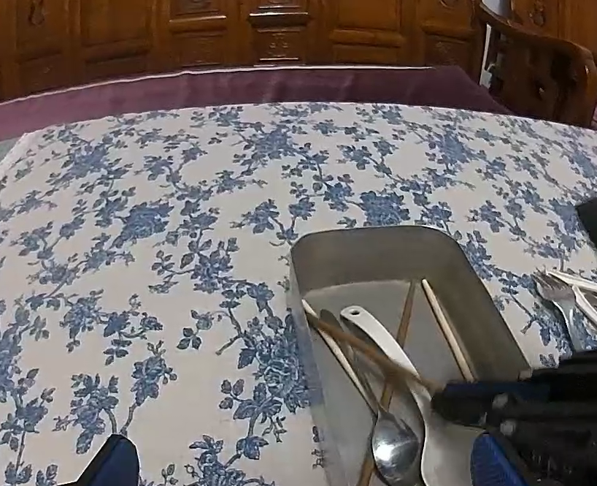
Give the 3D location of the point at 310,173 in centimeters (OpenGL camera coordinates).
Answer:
(1.3, 7.6, -48.5)

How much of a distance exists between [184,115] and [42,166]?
211 millimetres

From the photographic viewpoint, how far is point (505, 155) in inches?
21.88

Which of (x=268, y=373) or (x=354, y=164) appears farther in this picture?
(x=354, y=164)

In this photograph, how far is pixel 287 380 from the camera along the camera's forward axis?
279 mm

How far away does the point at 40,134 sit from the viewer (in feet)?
1.93

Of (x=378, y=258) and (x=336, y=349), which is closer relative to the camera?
(x=336, y=349)

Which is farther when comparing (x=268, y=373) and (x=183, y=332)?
(x=183, y=332)

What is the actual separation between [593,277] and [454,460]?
0.869 ft

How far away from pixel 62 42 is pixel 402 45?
98.3cm

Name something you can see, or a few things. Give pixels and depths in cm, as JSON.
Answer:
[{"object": "metal tray", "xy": [380, 249], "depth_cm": 32.8}, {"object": "metal spoon", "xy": [395, 446], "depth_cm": 23.5}, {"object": "white ceramic spoon", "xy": [380, 333], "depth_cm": 28.1}, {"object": "pale chopstick", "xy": [446, 329], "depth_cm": 30.7}]

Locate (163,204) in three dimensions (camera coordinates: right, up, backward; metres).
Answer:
(-0.134, 0.040, -0.434)

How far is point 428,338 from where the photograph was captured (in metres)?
0.31

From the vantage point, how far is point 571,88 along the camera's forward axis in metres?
0.78

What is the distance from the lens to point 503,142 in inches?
23.31

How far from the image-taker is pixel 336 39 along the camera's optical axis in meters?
1.19

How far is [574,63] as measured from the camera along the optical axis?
744 mm

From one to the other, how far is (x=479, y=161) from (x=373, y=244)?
0.954 feet
